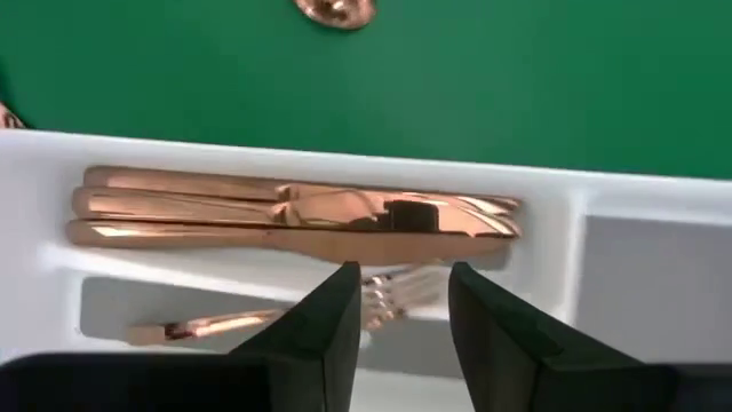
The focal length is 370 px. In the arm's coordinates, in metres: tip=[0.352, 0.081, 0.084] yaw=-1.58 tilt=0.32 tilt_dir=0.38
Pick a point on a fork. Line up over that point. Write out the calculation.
Fork: at (395, 286)
Spot straight below the gripper: (407, 237)
Gap right in the image: about -0.006 m
Gap up in the image: about -0.024 m
Image right, in the arm's axes = (cos(yaw), sin(yaw)) = (cos(-1.58), sin(-1.58)) = (-0.009, -1.000)
Image up, in the arm's axes = (-sin(yaw), cos(yaw)) = (1.000, -0.009)
Move = gap right * image right + gap up * image up = -0.006 * (-0.009, -1.000) + (-0.024) * (1.000, -0.009) = (-0.024, 0.006) m
New position = tip + move = (0.352, 0.081) + (-0.024, 0.006) = (0.328, 0.087) m
Length of the move = sqrt((-0.024)^2 + 0.006^2) = 0.025 m
Lined up already (within 0.02 m)? 0.025 >= 0.02, so no
